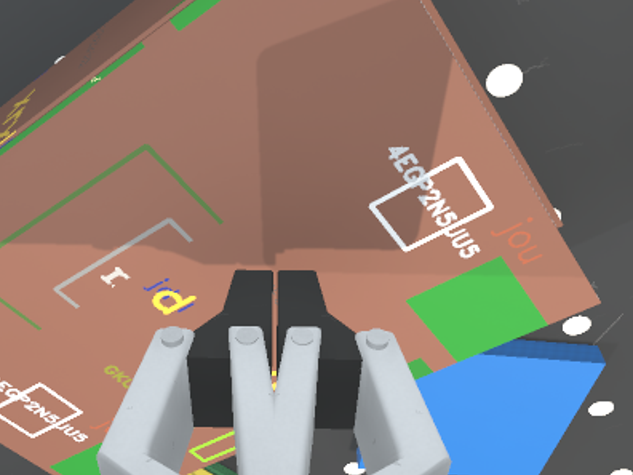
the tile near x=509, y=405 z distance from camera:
26.9cm
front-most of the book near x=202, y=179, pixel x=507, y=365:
the book near x=202, y=179
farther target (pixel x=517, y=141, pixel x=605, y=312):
pixel x=605, y=312
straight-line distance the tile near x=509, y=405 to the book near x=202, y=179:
16.3cm
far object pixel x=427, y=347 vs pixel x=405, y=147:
pixel x=427, y=347
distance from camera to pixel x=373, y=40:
14.6cm
